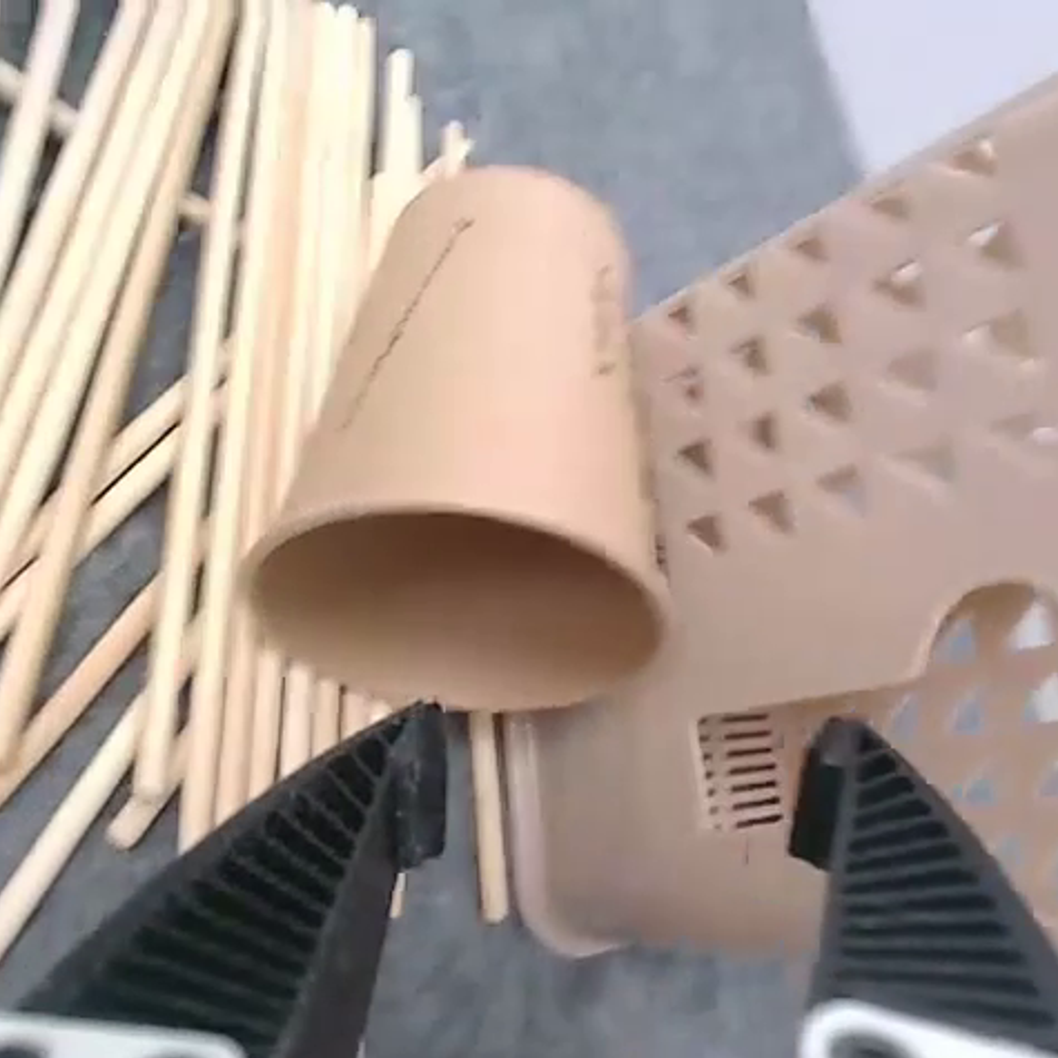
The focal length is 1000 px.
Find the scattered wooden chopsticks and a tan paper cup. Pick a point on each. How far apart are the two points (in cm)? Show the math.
Scattered wooden chopsticks: pixel (119, 402), depth ≈ 18.7 cm
Tan paper cup: pixel (468, 444), depth ≈ 15.1 cm
Gap in the image plane ≈ 6.8 cm
Depth gap = 18.7 − 15.1 = 3.6 cm
Straight-line distance = √(gap in the image plane² + depth gap²) = √(6.8² + 3.6²) = 7.7 cm
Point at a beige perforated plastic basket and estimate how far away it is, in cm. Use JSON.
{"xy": [943, 491], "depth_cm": 16.1}
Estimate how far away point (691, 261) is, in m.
0.333
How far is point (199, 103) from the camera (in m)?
0.207
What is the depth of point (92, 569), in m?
0.181
